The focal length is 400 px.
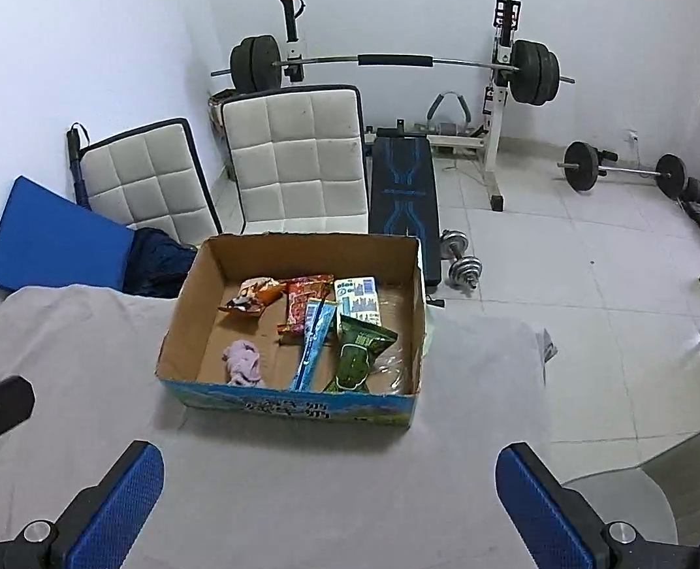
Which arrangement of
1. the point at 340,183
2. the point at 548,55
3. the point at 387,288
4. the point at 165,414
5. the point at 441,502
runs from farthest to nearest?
1. the point at 548,55
2. the point at 340,183
3. the point at 387,288
4. the point at 165,414
5. the point at 441,502

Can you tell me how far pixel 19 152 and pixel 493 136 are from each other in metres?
1.968

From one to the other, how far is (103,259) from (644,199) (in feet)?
8.951

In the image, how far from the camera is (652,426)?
110.3 cm

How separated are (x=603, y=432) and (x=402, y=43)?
6.324ft

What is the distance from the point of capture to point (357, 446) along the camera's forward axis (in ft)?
1.586

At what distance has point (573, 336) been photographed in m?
1.371

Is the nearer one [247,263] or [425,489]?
[425,489]

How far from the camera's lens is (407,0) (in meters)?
1.584

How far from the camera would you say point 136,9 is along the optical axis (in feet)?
3.564

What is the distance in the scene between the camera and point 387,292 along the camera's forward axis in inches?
24.79

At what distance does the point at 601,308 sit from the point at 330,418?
145.2 cm

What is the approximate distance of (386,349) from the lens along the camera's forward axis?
1.690ft

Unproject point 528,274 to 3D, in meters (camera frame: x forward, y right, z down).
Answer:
(1.578, 0.751, -0.055)

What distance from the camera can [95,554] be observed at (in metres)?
0.060

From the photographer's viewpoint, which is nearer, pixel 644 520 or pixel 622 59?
pixel 644 520

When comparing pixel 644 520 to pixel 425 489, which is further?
pixel 644 520

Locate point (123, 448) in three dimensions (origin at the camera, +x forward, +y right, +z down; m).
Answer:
(0.479, -0.328, 0.231)

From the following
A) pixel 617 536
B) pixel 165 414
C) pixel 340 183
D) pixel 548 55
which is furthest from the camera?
pixel 548 55

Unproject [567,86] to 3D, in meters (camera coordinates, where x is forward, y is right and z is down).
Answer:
(1.800, 1.201, -1.128)

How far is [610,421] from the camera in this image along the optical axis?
3.736ft

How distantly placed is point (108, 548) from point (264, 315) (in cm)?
55.7

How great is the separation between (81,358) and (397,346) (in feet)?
1.760
